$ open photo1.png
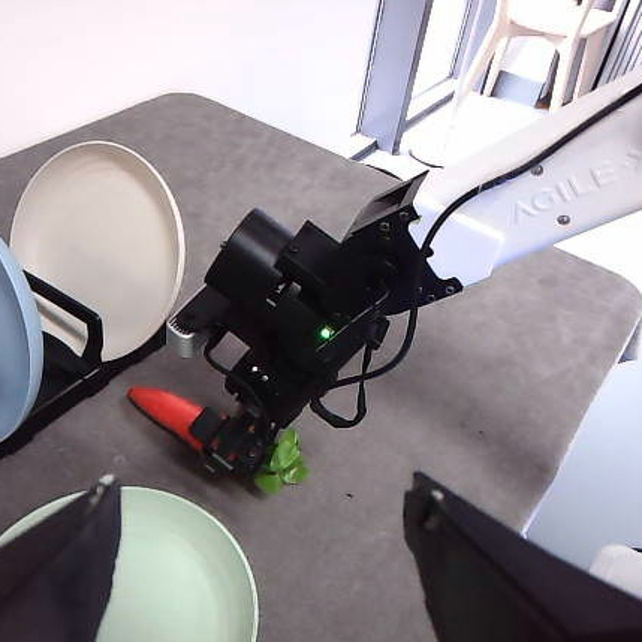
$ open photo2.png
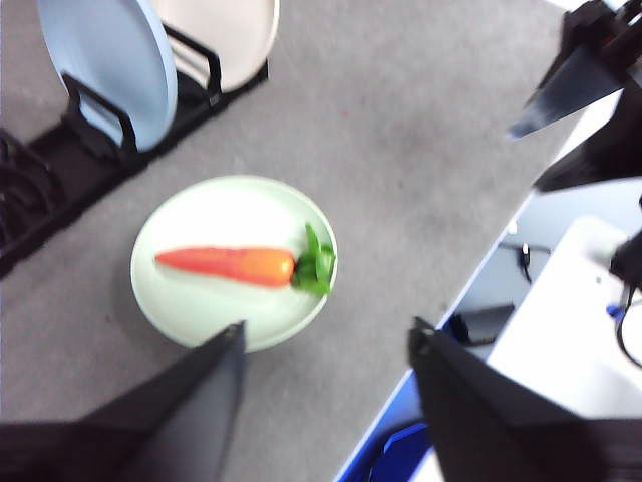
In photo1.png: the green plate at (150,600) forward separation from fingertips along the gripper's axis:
28.1 centimeters
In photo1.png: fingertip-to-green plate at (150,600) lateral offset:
Left: 8.2 centimeters
